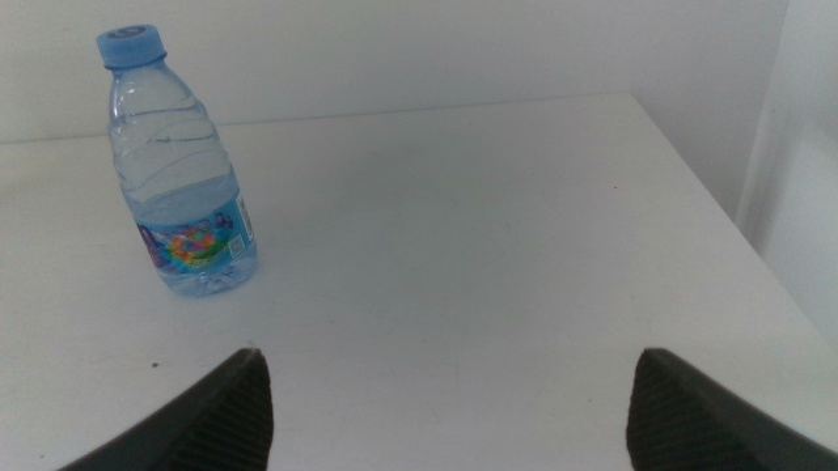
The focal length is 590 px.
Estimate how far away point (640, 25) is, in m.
0.576
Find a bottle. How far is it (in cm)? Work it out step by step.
Location: (173, 165)
Opposite edges: (112, 30), (224, 288)
Span in pixels = sqrt((224 - 112)**2 + (288 - 30)**2) = 281 px
Actual span ~ 16.1 cm
Distance from the camera = focal length * actual span / span in pixels = 590 * 16.1 / 281 = 33.8 cm
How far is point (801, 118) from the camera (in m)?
0.565
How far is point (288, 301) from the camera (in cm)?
37.6
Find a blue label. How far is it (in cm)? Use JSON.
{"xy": [193, 247], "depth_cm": 35.8}
